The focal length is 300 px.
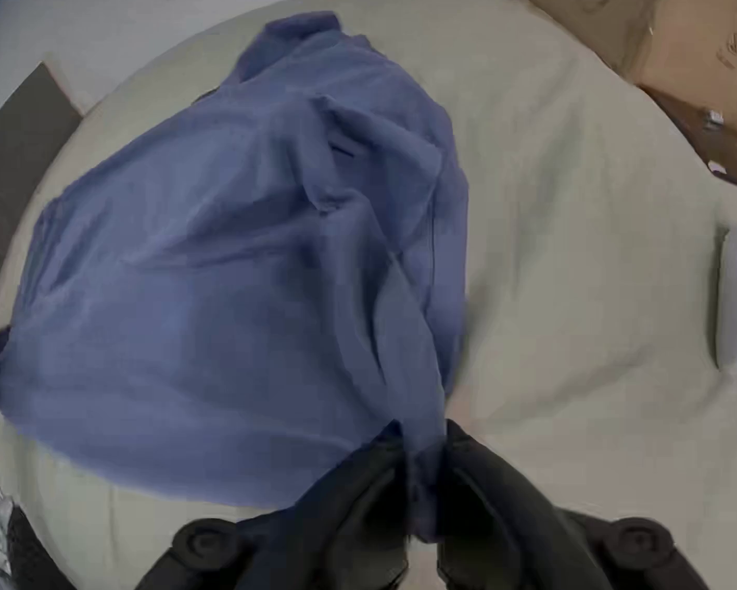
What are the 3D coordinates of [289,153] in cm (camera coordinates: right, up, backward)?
(-5.2, 8.7, -16.9)

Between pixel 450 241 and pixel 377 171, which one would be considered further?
pixel 377 171

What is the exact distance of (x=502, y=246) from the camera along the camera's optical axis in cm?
13.1

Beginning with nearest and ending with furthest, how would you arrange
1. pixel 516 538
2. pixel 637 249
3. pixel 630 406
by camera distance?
pixel 516 538 → pixel 630 406 → pixel 637 249

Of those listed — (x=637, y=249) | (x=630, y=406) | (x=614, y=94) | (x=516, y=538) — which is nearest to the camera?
(x=516, y=538)

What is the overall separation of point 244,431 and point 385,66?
0.899ft

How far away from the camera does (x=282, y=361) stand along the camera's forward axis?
14.1 cm

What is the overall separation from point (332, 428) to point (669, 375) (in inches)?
6.87

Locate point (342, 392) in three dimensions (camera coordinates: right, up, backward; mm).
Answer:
(-13, -44, -131)

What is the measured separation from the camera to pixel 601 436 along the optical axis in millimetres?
92

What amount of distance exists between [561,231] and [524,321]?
0.057 metres

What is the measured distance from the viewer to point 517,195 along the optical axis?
141 mm

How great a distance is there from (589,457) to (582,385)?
1.34 inches

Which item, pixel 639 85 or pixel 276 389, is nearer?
pixel 276 389

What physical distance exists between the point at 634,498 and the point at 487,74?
31.4cm

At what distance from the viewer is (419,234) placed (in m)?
0.141

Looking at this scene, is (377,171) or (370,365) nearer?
(370,365)

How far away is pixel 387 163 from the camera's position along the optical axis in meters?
0.161

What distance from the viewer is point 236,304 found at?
0.515 feet

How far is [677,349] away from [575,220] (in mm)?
96

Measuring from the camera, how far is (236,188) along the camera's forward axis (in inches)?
6.68

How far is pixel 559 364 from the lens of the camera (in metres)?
0.107

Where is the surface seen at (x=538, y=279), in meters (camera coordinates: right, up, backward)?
(0.079, 0.008, -0.122)
